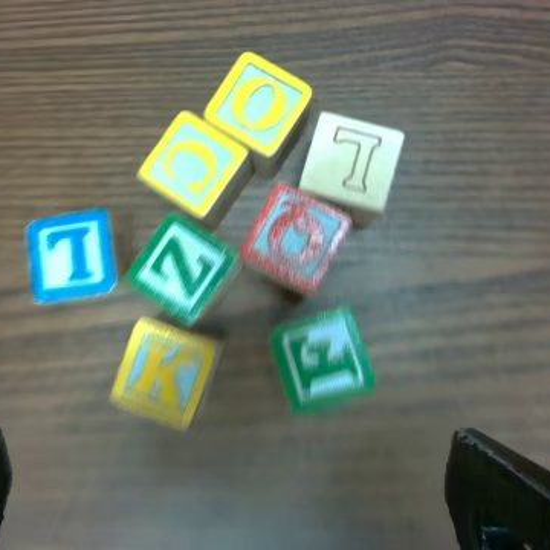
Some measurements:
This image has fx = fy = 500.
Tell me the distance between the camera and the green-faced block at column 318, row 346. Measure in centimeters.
The camera is 16.6 cm from the green-faced block at column 318, row 346.
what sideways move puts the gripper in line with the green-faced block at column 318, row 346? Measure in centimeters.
3.1 cm right.
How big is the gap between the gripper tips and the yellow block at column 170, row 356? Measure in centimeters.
That's about 7.8 cm.
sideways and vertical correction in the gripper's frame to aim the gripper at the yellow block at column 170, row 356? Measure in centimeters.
The alignment correction needed for the yellow block at column 170, row 356 in gripper coordinates is 1.9 cm left and 2.6 cm down.
